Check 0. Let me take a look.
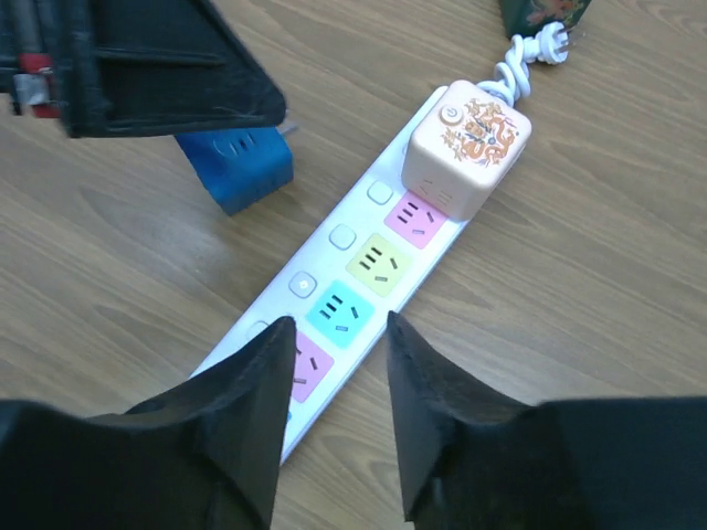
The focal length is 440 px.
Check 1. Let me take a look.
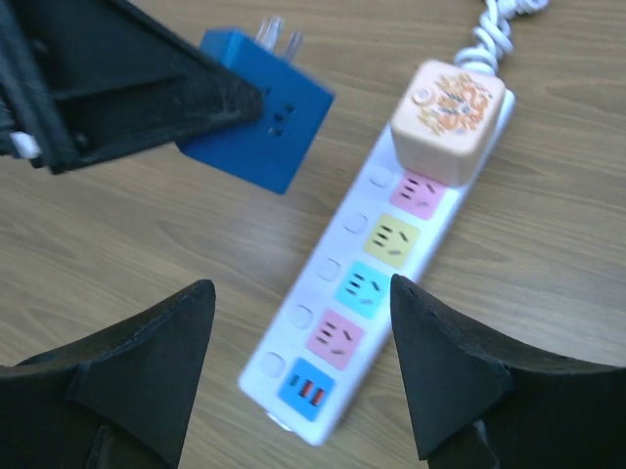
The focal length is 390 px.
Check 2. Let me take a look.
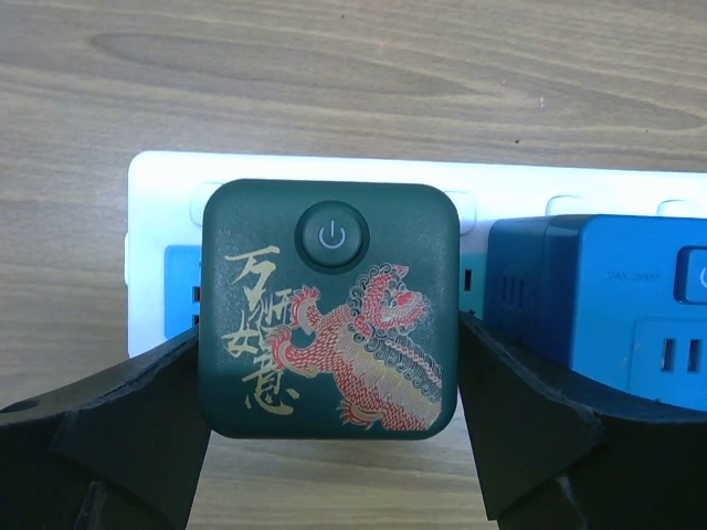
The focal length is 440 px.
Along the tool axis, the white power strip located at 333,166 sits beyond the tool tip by 5.8 cm.
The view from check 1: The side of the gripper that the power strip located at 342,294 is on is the right.
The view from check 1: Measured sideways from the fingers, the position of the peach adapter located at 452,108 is 9.0 cm to the right.
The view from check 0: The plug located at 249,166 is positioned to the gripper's left.
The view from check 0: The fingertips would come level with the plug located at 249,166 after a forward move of 13.2 cm.
